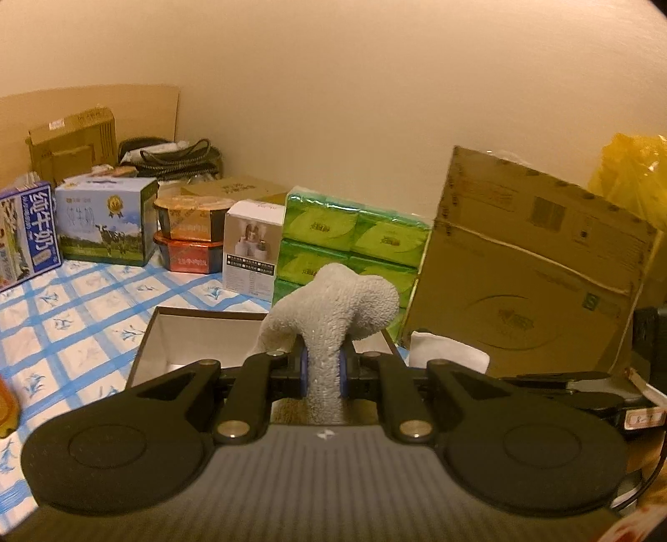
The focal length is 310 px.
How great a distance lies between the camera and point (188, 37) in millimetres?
1301

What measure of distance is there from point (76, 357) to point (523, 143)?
4.066ft

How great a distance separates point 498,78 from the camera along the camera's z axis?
29.36 inches

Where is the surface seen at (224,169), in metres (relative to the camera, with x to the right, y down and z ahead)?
(-0.491, -0.463, 1.428)

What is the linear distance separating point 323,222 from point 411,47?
0.791 m

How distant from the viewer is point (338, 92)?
1.041m

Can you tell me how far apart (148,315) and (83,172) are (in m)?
0.812

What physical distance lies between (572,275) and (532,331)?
0.122m

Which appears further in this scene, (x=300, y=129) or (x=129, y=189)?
(x=300, y=129)

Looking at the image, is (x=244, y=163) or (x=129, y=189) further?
(x=244, y=163)

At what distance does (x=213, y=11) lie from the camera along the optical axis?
1180mm

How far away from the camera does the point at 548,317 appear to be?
422 mm

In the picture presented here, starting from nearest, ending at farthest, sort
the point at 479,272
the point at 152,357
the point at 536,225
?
the point at 152,357
the point at 536,225
the point at 479,272

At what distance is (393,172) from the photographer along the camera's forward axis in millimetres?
1042

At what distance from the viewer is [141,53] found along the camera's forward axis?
1.152 metres

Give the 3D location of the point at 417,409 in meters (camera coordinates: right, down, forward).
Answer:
(0.023, 0.035, 0.068)

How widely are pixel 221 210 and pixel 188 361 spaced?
34.7 cm

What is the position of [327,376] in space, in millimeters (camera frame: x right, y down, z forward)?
(1, 48, 128)

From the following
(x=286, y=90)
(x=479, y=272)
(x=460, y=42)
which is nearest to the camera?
(x=479, y=272)

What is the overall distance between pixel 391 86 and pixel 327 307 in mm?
1043

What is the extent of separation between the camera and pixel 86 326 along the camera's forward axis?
0.461 m

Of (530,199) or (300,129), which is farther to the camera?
(300,129)

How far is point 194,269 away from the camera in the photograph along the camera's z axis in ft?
2.330
